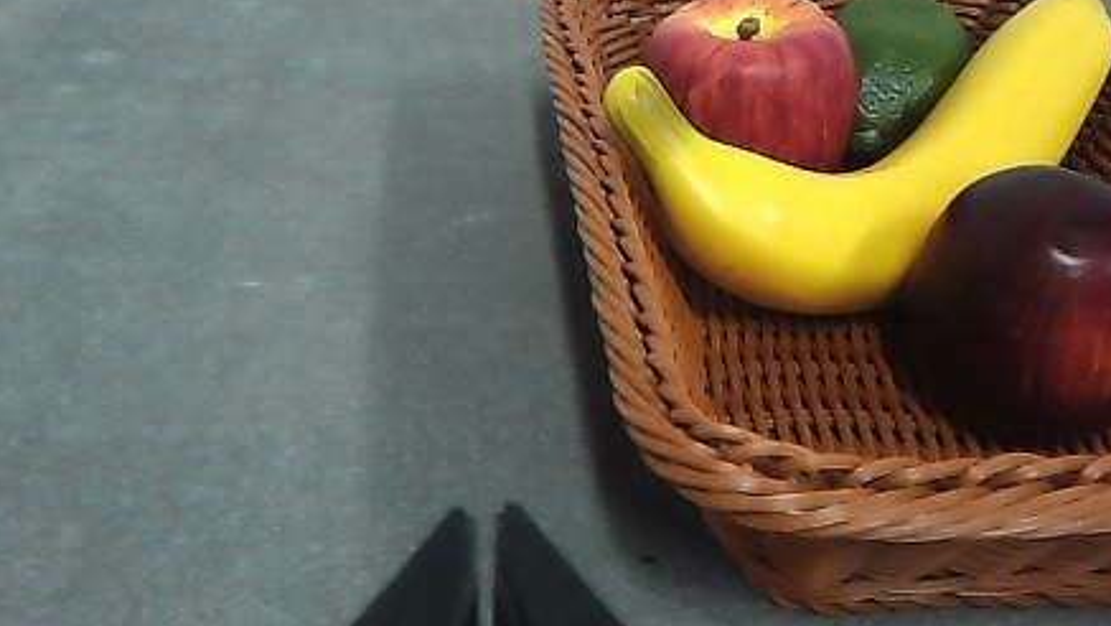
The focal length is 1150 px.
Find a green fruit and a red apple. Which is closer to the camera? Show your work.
Green fruit: at (911, 47), depth: about 38.3 cm
Red apple: at (758, 69), depth: about 33.7 cm
Depths: 33.7 < 38.3
Closer: red apple
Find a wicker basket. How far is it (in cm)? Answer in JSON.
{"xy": [855, 502], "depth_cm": 20.7}
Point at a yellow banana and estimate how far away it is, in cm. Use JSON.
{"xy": [781, 235], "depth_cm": 30.6}
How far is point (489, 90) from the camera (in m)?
0.49
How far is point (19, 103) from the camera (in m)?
0.47
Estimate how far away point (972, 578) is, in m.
0.24
